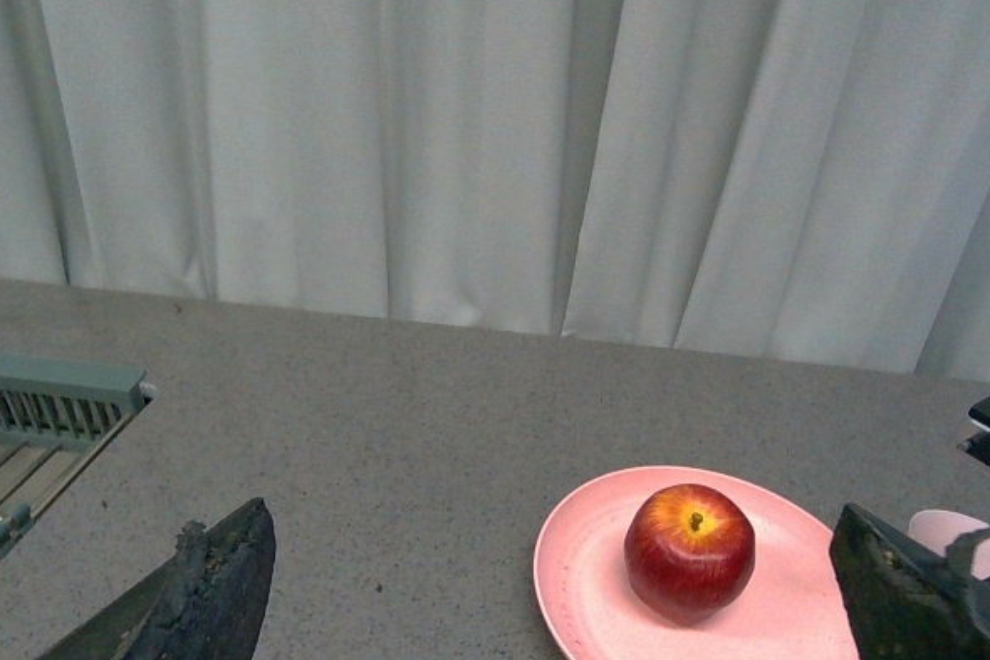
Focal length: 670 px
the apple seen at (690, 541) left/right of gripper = right
